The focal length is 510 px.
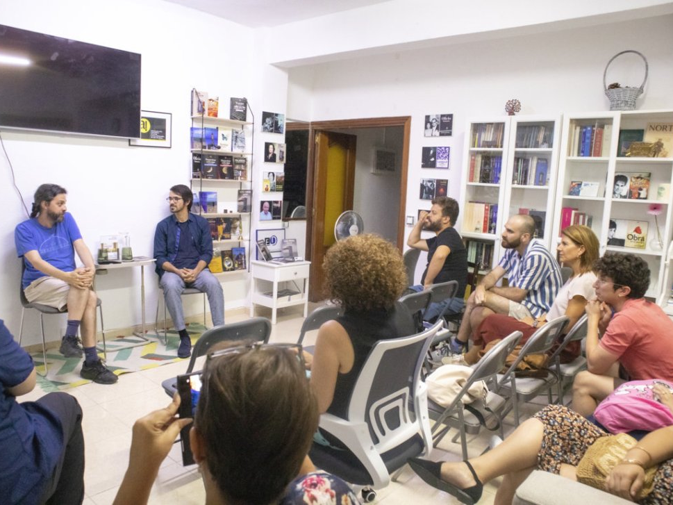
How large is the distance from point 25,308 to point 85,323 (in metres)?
0.62

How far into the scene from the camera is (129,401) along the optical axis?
335 centimetres

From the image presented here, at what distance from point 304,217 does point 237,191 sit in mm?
1121

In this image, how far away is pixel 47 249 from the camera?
383 centimetres

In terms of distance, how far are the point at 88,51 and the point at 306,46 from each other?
203cm

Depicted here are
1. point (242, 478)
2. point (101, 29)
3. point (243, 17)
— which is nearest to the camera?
point (242, 478)

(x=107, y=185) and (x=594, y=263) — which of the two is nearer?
(x=594, y=263)

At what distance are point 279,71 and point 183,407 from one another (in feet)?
16.7

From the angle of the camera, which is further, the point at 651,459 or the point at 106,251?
the point at 106,251

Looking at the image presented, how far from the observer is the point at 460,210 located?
15.9 feet

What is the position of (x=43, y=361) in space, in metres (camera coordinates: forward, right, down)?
(3.93, -2.28, 0.85)

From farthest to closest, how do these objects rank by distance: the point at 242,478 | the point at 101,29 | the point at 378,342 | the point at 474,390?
the point at 101,29, the point at 474,390, the point at 378,342, the point at 242,478

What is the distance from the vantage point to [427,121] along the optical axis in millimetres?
5310

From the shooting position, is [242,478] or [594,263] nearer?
[242,478]

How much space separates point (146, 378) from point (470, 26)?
3692 millimetres

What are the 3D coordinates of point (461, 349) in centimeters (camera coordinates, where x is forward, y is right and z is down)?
(411, 100, 78)

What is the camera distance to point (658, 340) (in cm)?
227

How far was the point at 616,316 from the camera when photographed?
2.36 m

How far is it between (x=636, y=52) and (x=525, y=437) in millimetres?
3480

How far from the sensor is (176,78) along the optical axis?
4.78 metres

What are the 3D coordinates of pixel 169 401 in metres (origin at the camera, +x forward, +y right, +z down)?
(3.34, -1.10, 0.98)

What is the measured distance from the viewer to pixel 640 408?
6.48 ft

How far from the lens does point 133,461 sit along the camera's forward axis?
1.00m
